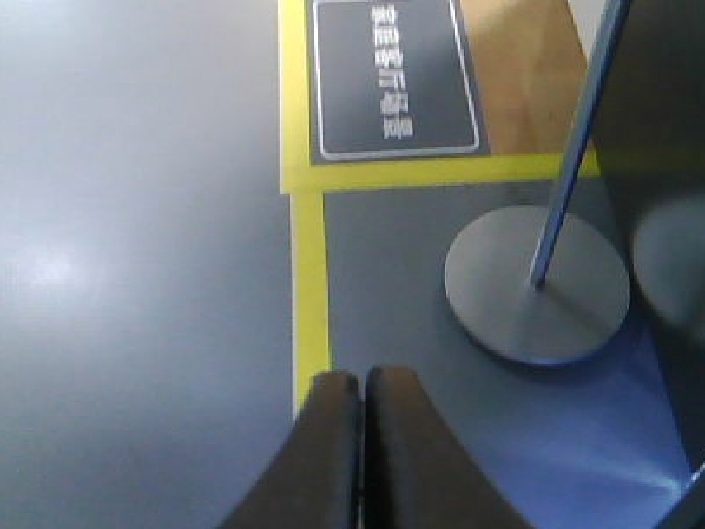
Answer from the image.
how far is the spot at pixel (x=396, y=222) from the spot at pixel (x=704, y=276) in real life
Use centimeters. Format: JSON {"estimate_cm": 50}
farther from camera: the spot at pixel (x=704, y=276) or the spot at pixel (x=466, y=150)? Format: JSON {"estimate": "spot at pixel (x=466, y=150)"}
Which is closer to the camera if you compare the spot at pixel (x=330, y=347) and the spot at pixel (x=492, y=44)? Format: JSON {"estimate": "spot at pixel (x=330, y=347)"}
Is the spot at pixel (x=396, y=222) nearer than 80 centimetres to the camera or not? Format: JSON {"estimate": false}
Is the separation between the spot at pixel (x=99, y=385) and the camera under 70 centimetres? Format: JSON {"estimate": false}
